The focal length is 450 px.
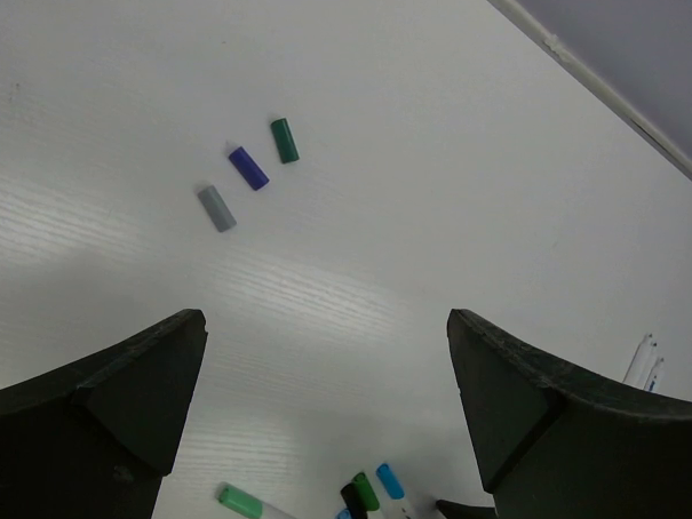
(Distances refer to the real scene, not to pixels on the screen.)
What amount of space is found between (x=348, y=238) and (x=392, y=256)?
0.05 metres

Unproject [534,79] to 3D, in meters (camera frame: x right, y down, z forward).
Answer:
(0.198, -0.189, 0.470)

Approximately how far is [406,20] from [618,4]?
0.23m

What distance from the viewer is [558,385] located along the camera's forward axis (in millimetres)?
81

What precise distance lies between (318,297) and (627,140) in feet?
1.55

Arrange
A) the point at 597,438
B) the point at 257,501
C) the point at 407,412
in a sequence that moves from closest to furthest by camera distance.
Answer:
the point at 597,438 → the point at 257,501 → the point at 407,412

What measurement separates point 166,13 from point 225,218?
0.14 m

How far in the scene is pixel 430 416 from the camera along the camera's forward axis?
393 mm

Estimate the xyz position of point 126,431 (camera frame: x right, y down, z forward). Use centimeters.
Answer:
(-4.8, 3.7, 9.5)

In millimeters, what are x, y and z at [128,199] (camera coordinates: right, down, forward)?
(-133, -37, 271)

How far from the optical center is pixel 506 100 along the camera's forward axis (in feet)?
1.47

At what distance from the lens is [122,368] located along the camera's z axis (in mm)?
94

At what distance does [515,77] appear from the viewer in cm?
45.4

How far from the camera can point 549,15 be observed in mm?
477

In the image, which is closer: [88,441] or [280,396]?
[88,441]

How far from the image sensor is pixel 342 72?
13.77 inches

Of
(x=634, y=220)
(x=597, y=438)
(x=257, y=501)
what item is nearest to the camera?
(x=597, y=438)

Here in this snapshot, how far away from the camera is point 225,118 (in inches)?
11.90

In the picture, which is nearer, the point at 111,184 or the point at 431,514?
the point at 111,184

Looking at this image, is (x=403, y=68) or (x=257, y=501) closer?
(x=257, y=501)

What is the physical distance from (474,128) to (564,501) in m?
0.40

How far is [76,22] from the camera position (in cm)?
25.8

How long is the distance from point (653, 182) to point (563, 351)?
0.939 feet
